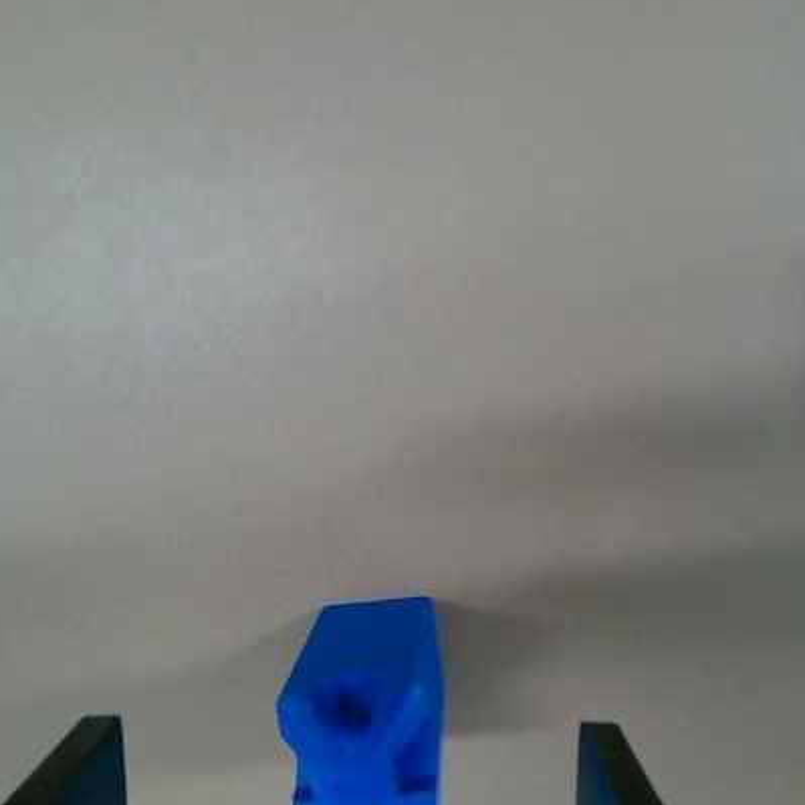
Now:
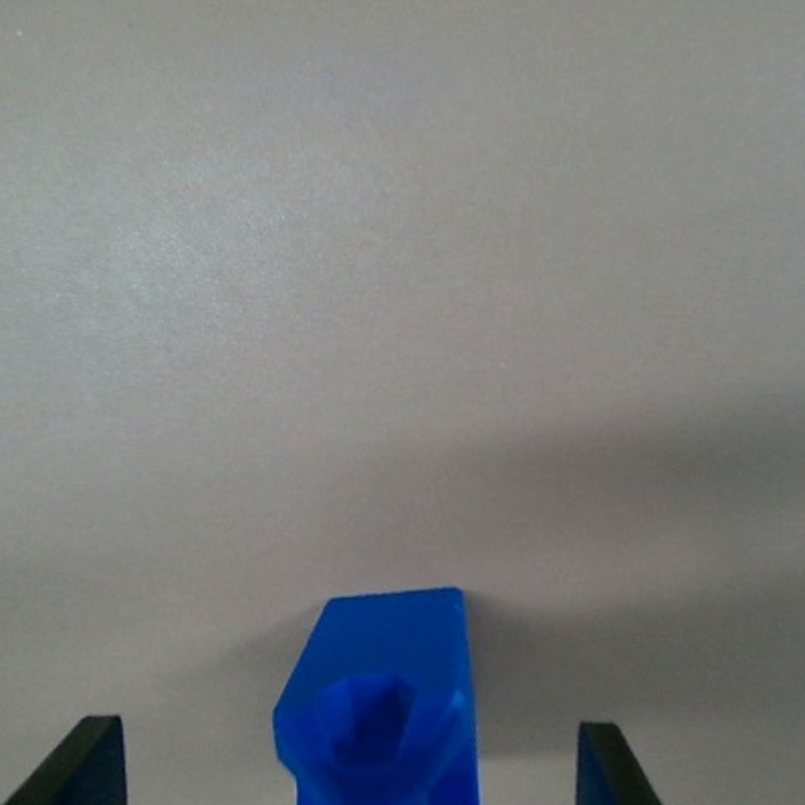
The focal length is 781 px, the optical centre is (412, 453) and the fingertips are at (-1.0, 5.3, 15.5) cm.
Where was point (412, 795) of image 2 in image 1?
[383, 763]
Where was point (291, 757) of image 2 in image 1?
[290, 735]
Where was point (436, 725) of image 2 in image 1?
[402, 711]
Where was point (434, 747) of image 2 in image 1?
[400, 727]
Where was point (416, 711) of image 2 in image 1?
[386, 700]
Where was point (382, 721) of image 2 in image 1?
[361, 707]
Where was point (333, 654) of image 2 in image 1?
[325, 655]
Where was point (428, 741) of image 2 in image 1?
[396, 723]
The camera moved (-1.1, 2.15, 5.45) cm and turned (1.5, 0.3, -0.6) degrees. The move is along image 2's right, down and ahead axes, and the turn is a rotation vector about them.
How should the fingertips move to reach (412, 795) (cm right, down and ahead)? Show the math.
In image 1: (383, 763)
Lens distortion: small
Corrected for the turn = (383, 763) rotated by (-1.5, -0.3, 0.6) degrees = (375, 787)
Disparity in x = 375 - 412 = -37 px
Pixels from centre = 375 - 412 = -37 px
Depth = (focal length × move right - pixels from centre × move ahead) / disparity = (781 × (-1.1) - (-37) × 5.45) / (-37) = (-859.1 - (-201.65)) / (-37) = -657.45 / (-37) = 17.8 cm
Right of the camera = (x - centre x) × depth / focal length = (412 - 412) × 17.8 / 781 = 0.0 cm
Down from the camera = (y - centre y) × depth / focal length = (795 - 453) × 17.8 / 781 = 7.8 cm
Offset = (right, down, depth) - fingertips = (0.0, 7.8, 17.8) - (-1.0, 5.3, 15.5) = (1.0, 2.5, 2.3) cm
Between the fingers? no
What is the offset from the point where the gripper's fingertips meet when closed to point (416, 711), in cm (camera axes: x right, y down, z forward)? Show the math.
In image 1: (386, 700)
Lens distortion: small
Corrected for the turn = (386, 700) rotated by (-1.5, -0.3, 0.6) degrees = (379, 722)
Disparity in x = 379 - 416 = -37 px
Pixels from centre = 379 - 412 = -33 px
Depth = (focal length × move right - pixels from centre × move ahead) / disparity = (781 × (-1.1) - (-33) × 5.45) / (-37) = (-859.1 - (-179.85)) / (-37) = -679.25 / (-37) = 18.4 cm
Right of the camera = (x - centre x) × depth / focal length = (416 - 412) × 18.4 / 781 = 0.1 cm
Down from the camera = (y - centre y) × depth / focal length = (711 - 453) × 18.4 / 781 = 6.1 cm
Offset = (right, down, depth) - fingertips = (0.1, 6.1, 18.4) - (-1.0, 5.3, 15.5) = (1.1, 0.8, 2.9) cm
Between the fingers? no
